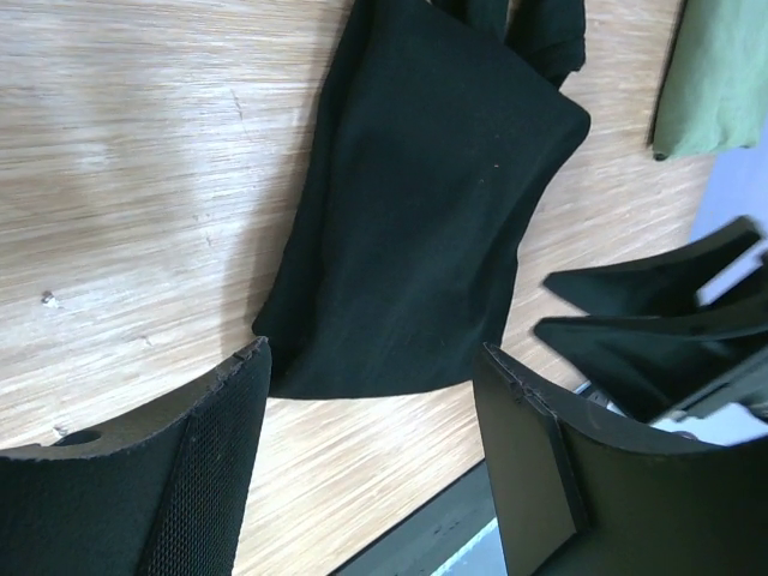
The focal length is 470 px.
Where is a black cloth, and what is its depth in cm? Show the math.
Location: (444, 135)
Opposite edges: (371, 396), (478, 30)
Span in the image = sqrt((478 - 371)**2 + (396 - 30)**2) = 381 px
True span ~ 18.6 cm
Distance from the camera = focal length * true span / span in the image = 470 * 18.6 / 381 = 22.9 cm
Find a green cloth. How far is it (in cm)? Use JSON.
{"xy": [713, 105], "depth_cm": 41.3}
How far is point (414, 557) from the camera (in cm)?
42.7
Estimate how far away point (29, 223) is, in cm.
15.0
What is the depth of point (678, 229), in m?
0.590
